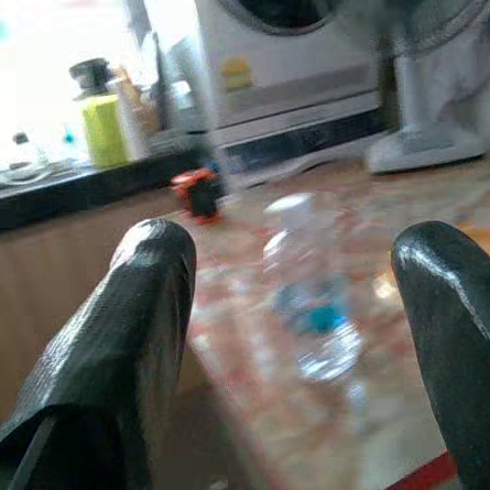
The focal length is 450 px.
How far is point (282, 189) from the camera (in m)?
0.970
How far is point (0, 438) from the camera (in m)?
0.061
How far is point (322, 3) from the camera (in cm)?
86.9
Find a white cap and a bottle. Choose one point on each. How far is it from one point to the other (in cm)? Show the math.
White cap: pixel (296, 210), depth: about 30.0 cm
Bottle: pixel (311, 305), depth: about 30.7 cm
Difference in the image plane: about 6.5 cm
Depth difference = 30.7 - 30.0 = 0.7 cm
Distance = sqrt(difference in the image plane^2 + depth difference^2) = sqrt(6.5^2 + 0.7^2) = 6.5 cm
